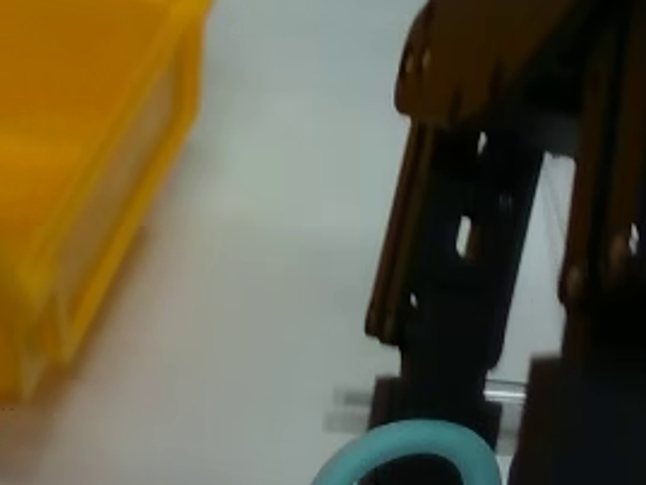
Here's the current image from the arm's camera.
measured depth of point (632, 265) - 170mm
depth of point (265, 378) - 378mm
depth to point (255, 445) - 361mm
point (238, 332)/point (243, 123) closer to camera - Point (238, 332)
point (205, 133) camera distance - 458mm
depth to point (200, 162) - 446mm
